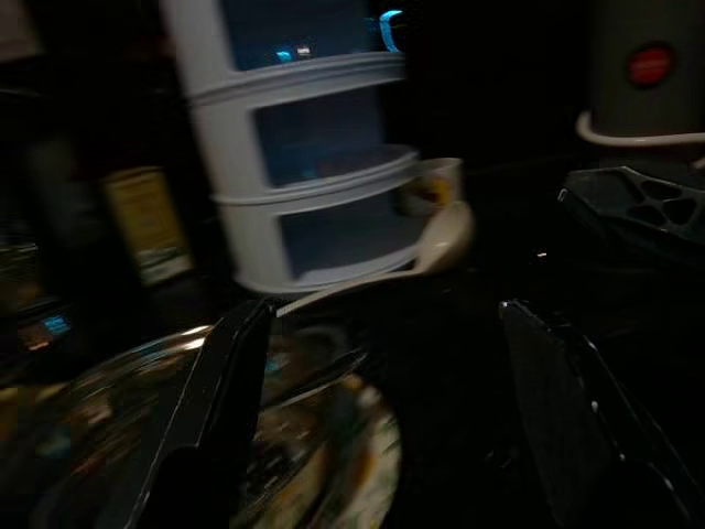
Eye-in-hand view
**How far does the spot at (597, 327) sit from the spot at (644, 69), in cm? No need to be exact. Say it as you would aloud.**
thirty-five centimetres

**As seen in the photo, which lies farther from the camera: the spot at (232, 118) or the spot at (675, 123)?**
the spot at (675, 123)

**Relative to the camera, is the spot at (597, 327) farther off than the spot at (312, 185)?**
no

